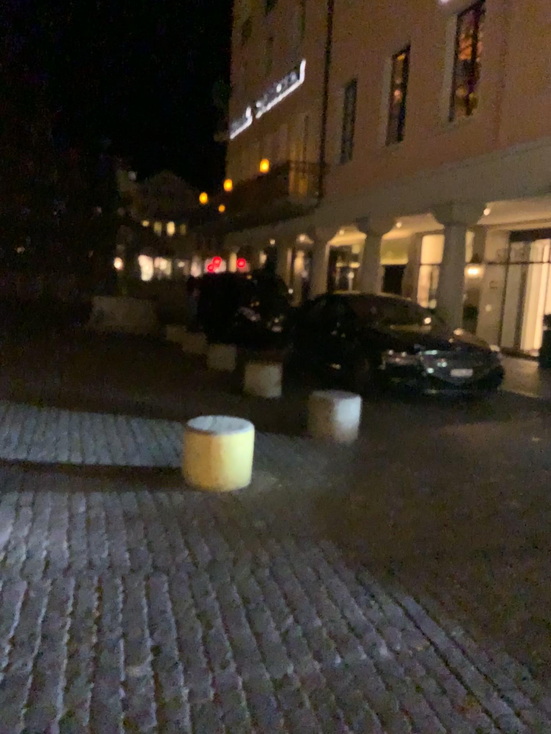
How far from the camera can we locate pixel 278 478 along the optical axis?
4.58 metres

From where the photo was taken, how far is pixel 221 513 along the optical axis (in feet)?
12.7

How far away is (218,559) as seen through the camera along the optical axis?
10.6ft

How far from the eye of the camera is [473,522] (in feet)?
13.1

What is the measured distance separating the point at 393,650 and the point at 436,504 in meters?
1.89

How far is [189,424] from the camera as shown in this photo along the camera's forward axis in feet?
14.3

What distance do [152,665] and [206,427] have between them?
6.97 feet

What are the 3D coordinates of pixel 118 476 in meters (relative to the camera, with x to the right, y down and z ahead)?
(-1.11, 0.83, 4.39)

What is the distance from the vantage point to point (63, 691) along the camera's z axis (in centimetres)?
212

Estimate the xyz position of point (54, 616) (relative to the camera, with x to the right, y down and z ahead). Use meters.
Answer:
(-0.92, 1.08, 2.58)

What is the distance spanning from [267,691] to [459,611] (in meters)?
1.11

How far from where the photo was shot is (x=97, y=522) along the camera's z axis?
11.8 feet

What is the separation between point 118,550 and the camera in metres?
3.25

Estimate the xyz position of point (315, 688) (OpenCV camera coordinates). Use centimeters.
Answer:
(15, 118, 221)

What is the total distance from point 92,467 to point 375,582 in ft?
7.71

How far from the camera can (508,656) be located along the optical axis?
2496mm
